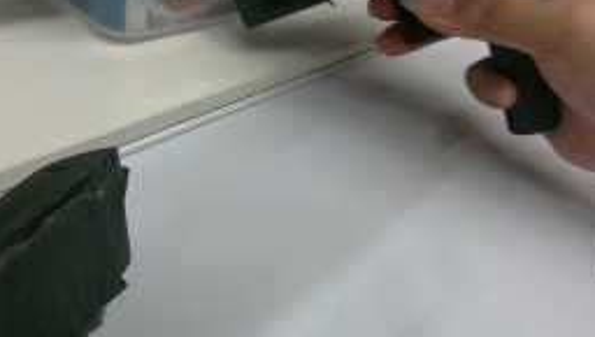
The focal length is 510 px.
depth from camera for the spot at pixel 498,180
24.1 centimetres
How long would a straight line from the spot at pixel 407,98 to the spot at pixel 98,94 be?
15.8 centimetres
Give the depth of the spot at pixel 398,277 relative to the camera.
18.4 centimetres
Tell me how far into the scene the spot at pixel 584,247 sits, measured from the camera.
22.0 centimetres
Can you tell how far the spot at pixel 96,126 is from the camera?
18.1 centimetres
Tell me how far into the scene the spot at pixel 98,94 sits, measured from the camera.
19.3 centimetres
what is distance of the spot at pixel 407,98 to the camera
27.4 centimetres
